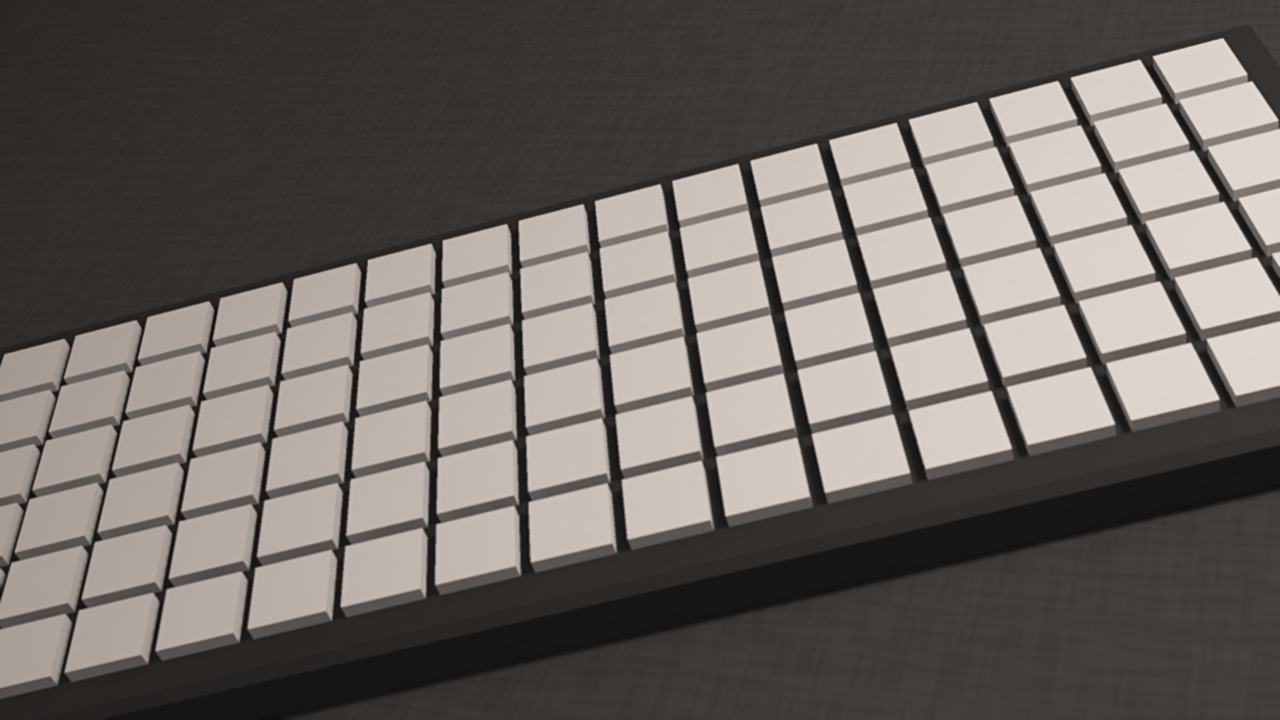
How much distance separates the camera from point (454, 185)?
45.5 cm.
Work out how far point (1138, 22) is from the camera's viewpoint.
43.0 cm.
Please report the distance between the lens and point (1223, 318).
32.1 cm.
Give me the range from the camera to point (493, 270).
39.4 cm.
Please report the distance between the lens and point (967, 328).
34.1 cm.
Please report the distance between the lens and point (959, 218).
36.3 cm.
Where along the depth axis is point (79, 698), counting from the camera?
32.8 cm.
